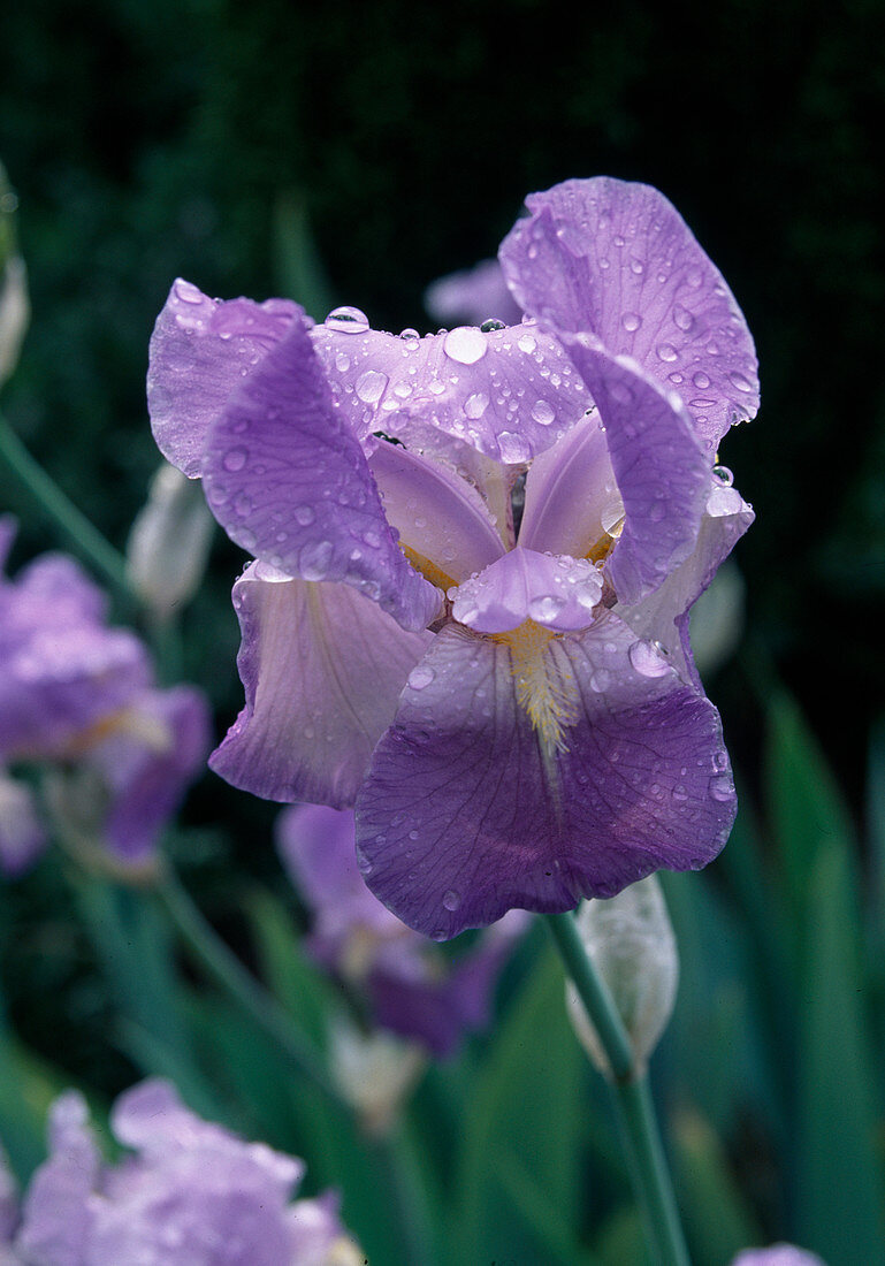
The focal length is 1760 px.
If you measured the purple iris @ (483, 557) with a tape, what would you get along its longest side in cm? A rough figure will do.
10

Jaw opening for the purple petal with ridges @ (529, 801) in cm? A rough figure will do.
5

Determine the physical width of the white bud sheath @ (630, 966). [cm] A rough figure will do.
2

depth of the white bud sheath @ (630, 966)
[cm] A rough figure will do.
29

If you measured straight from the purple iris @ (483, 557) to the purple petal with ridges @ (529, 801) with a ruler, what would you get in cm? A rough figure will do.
4

